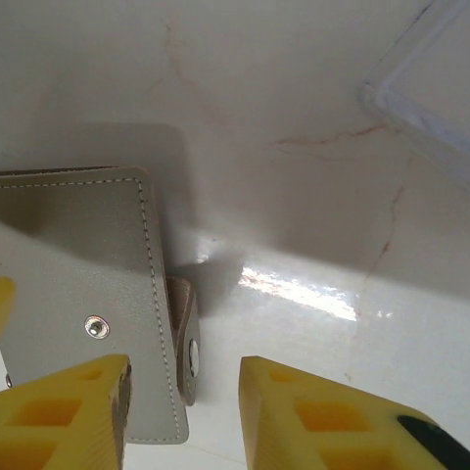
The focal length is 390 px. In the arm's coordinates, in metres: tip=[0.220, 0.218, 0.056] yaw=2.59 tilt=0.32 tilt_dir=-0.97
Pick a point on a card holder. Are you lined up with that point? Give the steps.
Card holder: pixel (76, 235)
Going straight down, the gripper lands at: (221, 291)
Error right in the picture ≈ -0.044 m
Error up in the picture ≈ 0.022 m
Picture right, in the arm's axes = (cos(yaw), sin(yaw)) = (cos(2.59), sin(2.59)) = (-0.852, 0.524)
Picture up, in the arm's axes = (-sin(yaw), cos(yaw)) = (-0.524, -0.852)
Move = error right × picture right + error up × picture up = -0.044 × (-0.852, 0.524) + 0.022 × (-0.524, -0.852) = (0.026, -0.042) m
New position = tip + move = (0.220, 0.218) + (0.026, -0.042) = (0.246, 0.176) m
Length of the move = √(0.026² + (-0.042)²) = 0.049 m
Lined up (within 0.02 m)? 0.049 ≥ 0.02, so no
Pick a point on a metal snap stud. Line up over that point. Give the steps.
Metal snap stud: pixel (96, 325)
Going straight down, the gripper lands at: (221, 291)
Error right in the picture ≈ -0.040 m
Error up in the picture ≈ -0.012 m
Picture right, in the arm's axes = (cos(yaw), sin(yaw)) = (cos(2.59), sin(2.59)) = (-0.852, 0.524)
Picture up, in the arm's axes = (-sin(yaw), cos(yaw)) = (-0.524, -0.852)
Move = error right × picture right + error up × picture up = -0.040 × (-0.852, 0.524) + (-0.012) × (-0.524, -0.852) = (0.040, -0.011) m
New position = tip + move = (0.220, 0.218) + (0.040, -0.011) = (0.260, 0.207) m
Length of the move = √(0.040² + (-0.011)²) = 0.041 m
Already lined up (within 0.02 m)? 0.041 ≥ 0.02, so no
